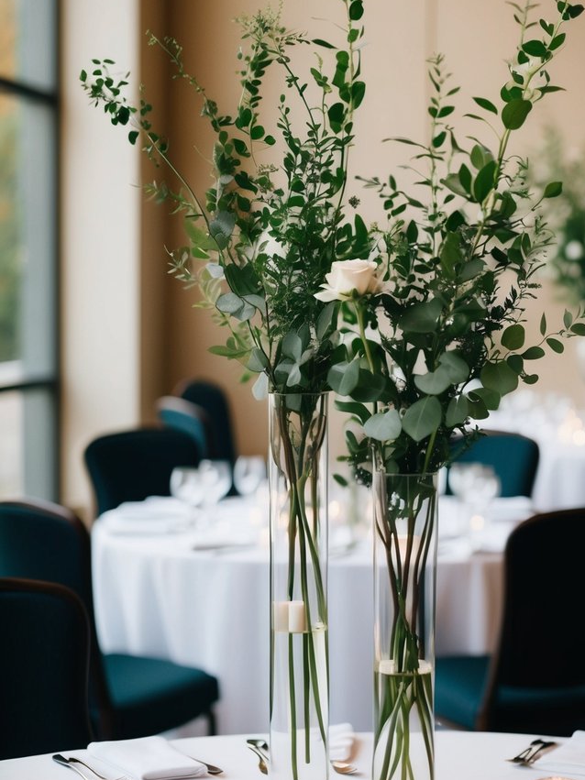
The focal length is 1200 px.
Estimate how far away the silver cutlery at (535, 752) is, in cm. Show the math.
Opposite edges: (507, 760), (557, 742)
Actual span ≈ 8.3 cm
Span in pixels = √((557 - 507)² + (760 - 742)²) = 53 px
Distance from the camera = focal length · actual span / span in pixels = 1200 · 8.3 / 53 = 187.9 cm
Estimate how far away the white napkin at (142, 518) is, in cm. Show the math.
Opposite edges: (101, 516), (196, 516)
Actual span ≈ 31.7 cm
Span in pixels = 196 - 101 = 95 px
Distance from the camera = focal length · actual span / span in pixels = 1200 · 31.7 / 95 = 400.4 cm
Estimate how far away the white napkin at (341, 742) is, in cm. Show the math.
Opposite edges: (341, 723), (341, 762)
Actual span ≈ 6.2 cm
Span in pixels = 762 - 723 = 39 px
Distance from the camera = focal length · actual span / span in pixels = 1200 · 6.2 / 39 = 190.8 cm
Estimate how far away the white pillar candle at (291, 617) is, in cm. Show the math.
Opposite edges: (272, 616), (306, 616)
Actual span ≈ 4.5 cm
Span in pixels = 306 - 272 = 34 px
Distance from the camera = focal length · actual span / span in pixels = 1200 · 4.5 / 34 = 158.8 cm
